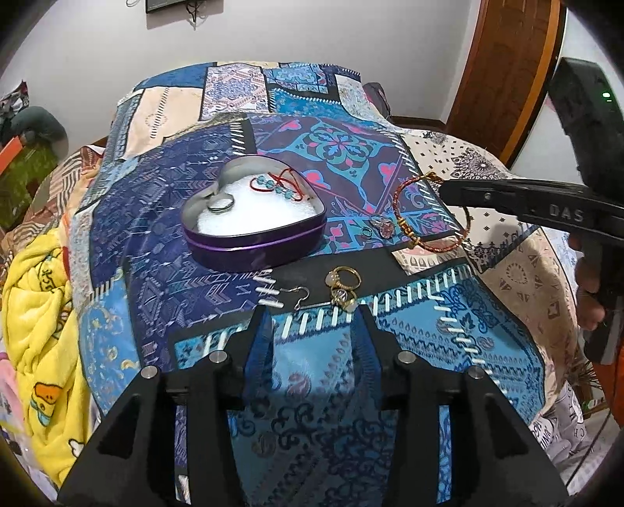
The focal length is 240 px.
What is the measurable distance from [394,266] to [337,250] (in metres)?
0.047

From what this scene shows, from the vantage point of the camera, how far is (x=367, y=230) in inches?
7.96

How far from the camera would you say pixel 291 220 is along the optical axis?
167mm

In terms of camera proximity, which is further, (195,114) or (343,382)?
(195,114)

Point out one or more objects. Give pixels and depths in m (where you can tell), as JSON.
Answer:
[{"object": "purple heart-shaped tin", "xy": [254, 230]}, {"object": "blue patchwork quilt", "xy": [332, 148], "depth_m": 0.246}, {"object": "red-cord bead bracelet", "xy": [279, 186]}, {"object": "yellow blanket", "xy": [35, 320]}, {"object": "silver ring", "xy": [220, 205]}, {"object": "silver earring", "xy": [298, 306], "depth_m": 0.143}]

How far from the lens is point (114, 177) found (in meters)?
0.228

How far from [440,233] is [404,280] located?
8.1 cm

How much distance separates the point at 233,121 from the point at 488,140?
2.003m

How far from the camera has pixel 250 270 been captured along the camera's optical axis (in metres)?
0.157

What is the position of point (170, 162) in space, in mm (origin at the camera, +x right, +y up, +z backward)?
(-147, 91, -203)

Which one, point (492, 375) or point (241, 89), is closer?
point (492, 375)

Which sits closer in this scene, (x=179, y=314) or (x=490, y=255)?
(x=179, y=314)

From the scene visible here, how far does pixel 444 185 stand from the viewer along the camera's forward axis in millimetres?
149

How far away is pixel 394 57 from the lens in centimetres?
120.0

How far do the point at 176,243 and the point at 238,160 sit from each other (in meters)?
0.086

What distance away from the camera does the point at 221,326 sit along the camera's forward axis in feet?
0.424

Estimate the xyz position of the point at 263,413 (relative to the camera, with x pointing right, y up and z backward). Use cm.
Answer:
(-2.6, -8.5, -10.3)

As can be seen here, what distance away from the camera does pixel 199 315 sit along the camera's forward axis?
13.3 cm
